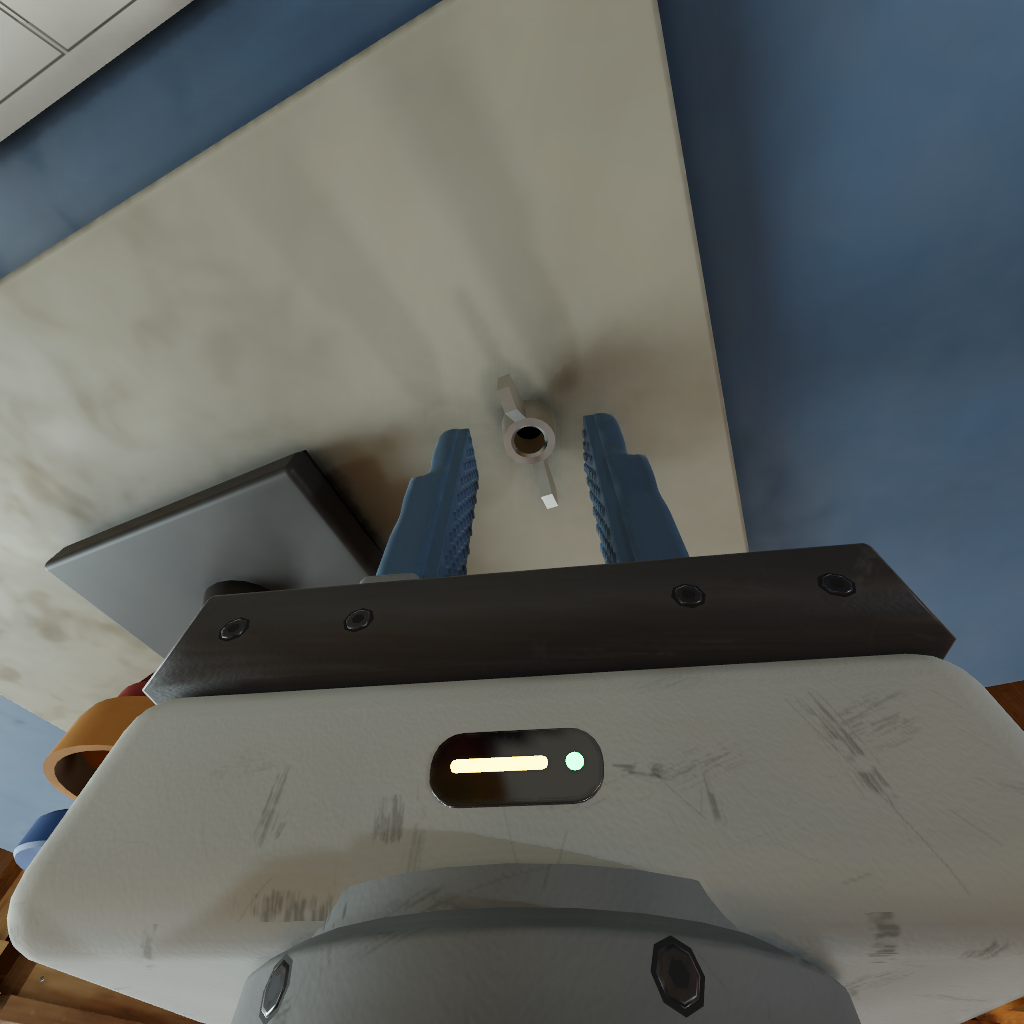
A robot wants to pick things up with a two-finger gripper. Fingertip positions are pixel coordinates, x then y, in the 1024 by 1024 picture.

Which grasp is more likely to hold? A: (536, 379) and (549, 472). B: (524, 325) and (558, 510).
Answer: B

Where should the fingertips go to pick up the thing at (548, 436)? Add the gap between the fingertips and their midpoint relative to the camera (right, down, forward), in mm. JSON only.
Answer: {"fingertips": [[475, 436], [584, 426]], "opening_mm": 39, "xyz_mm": [6, -29, 172]}

